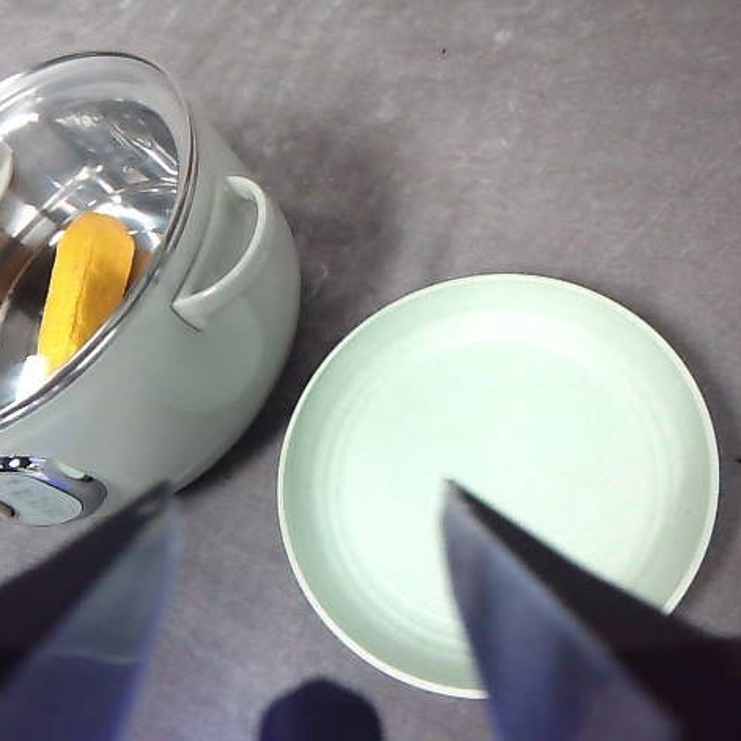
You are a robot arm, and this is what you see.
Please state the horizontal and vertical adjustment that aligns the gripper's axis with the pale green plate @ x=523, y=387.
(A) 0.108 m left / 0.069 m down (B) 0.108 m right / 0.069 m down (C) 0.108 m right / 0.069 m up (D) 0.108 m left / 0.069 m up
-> (B)
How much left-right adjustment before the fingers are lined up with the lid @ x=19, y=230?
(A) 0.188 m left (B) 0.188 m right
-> (A)
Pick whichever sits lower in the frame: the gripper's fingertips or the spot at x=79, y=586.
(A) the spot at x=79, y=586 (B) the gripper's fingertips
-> (A)
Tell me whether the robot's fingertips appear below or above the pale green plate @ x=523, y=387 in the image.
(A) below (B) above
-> (A)
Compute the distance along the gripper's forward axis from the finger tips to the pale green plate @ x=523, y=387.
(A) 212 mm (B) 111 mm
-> (A)
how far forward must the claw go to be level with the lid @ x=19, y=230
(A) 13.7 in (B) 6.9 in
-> (A)
